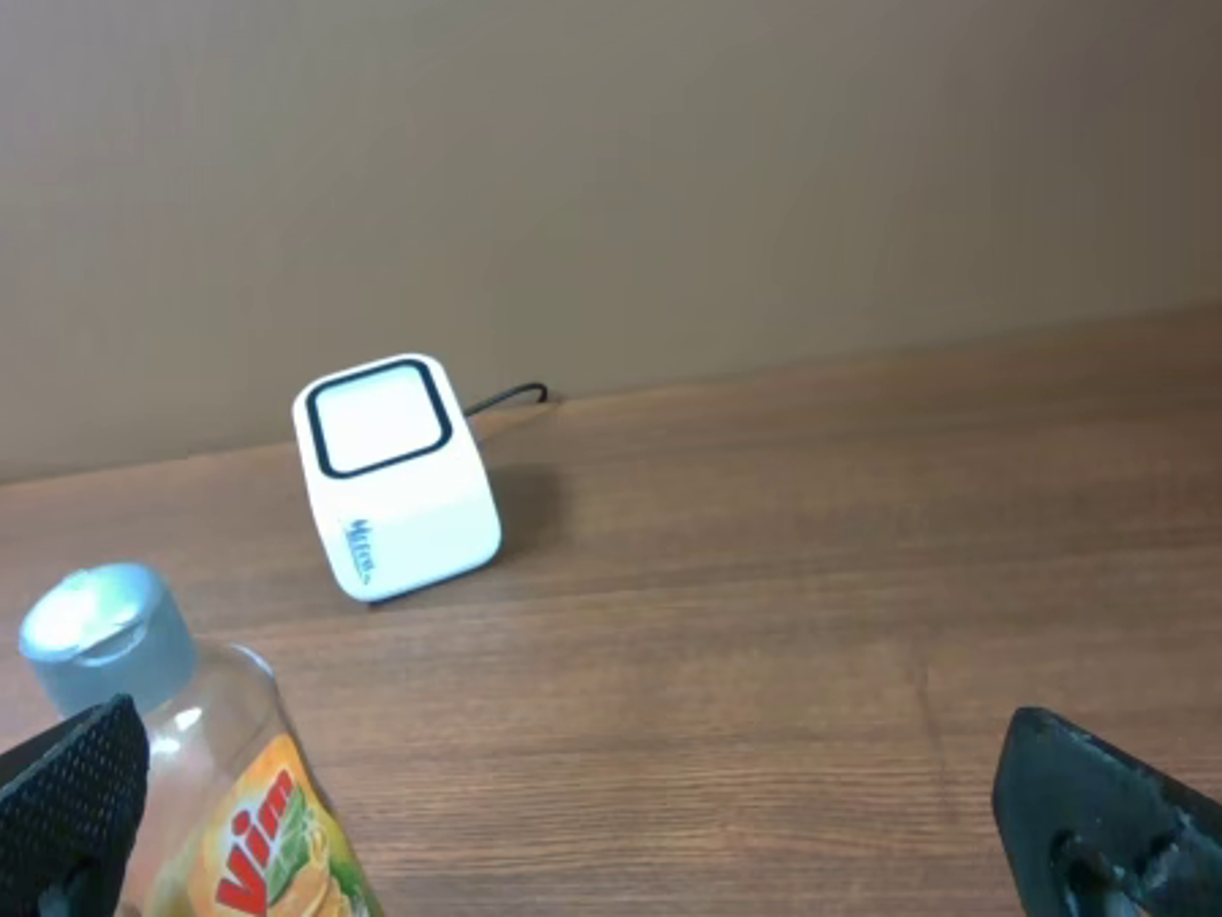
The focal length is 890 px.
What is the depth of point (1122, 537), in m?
0.393
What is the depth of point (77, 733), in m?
0.083
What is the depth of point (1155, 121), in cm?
52.8
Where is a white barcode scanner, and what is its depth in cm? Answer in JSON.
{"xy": [401, 499], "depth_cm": 44.7}
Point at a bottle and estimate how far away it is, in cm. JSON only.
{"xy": [243, 847], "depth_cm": 20.7}
